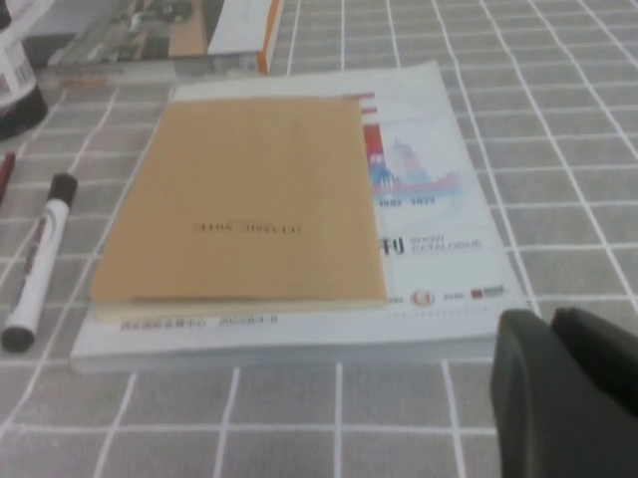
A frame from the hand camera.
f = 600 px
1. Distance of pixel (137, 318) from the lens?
0.291 m
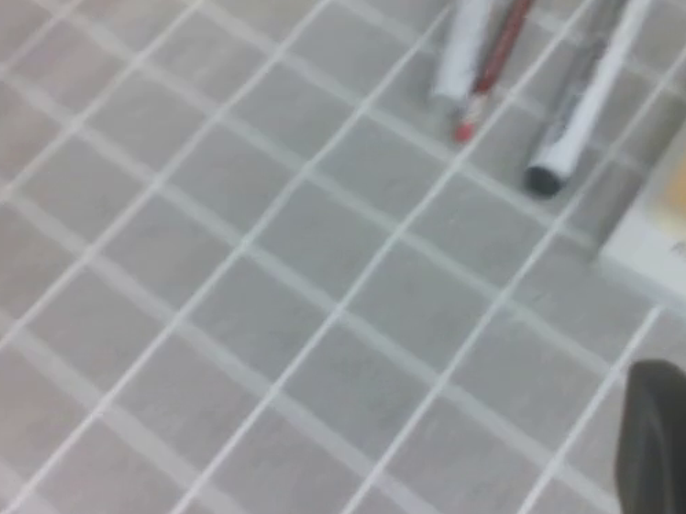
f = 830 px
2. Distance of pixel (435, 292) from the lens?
0.316 m
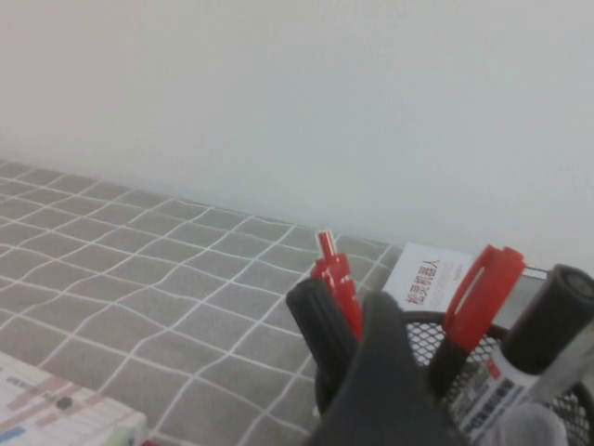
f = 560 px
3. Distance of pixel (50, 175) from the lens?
0.619 m
